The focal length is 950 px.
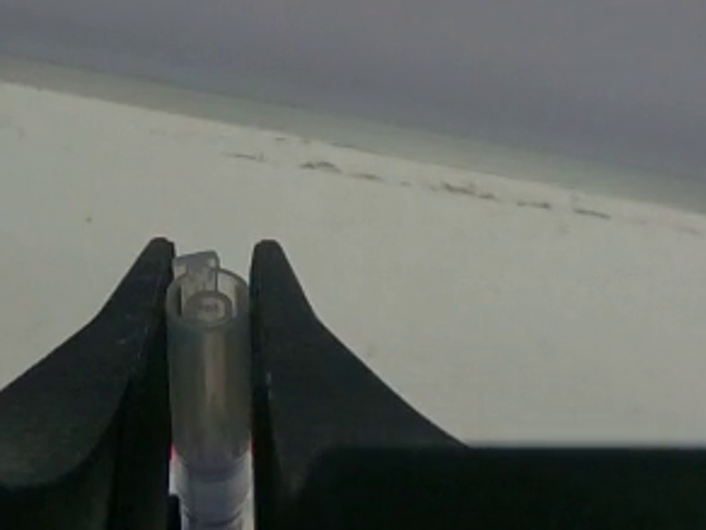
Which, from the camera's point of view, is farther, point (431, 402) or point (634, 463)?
point (431, 402)

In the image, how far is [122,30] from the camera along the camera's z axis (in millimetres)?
484

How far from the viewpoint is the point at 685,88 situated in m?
0.492

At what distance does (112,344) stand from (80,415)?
0.073ft

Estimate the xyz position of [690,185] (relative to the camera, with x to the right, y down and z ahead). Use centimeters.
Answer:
(18.8, -4.6, 54.5)

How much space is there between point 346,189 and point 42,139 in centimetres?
16.1

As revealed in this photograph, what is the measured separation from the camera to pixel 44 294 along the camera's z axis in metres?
0.433

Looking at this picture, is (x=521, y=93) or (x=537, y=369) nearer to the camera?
(x=537, y=369)

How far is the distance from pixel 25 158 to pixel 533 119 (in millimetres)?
272

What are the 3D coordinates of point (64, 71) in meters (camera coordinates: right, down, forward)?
(-0.160, -0.107, 0.501)

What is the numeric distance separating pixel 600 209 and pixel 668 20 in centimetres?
11.0

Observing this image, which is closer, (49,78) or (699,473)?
(699,473)

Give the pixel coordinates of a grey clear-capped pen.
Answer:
(211,393)

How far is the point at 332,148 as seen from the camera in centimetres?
50.7

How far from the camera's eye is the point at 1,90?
48.3 centimetres

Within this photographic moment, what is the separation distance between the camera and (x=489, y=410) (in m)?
0.450

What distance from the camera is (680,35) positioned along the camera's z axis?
0.460 meters

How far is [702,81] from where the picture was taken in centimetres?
48.8
